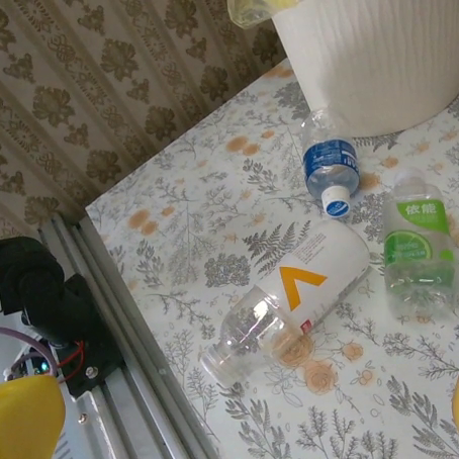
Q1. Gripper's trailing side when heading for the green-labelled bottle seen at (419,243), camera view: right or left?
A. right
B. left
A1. B

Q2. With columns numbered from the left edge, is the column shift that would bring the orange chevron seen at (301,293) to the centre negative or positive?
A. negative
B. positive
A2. A

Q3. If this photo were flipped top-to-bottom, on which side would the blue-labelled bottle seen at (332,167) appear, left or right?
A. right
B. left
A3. A

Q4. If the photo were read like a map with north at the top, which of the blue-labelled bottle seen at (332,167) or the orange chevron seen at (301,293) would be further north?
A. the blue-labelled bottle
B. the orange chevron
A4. A

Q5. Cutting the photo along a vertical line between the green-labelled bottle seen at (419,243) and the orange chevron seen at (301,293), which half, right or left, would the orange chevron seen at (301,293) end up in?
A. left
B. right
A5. A

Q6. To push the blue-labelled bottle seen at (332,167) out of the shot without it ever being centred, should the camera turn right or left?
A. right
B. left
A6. B

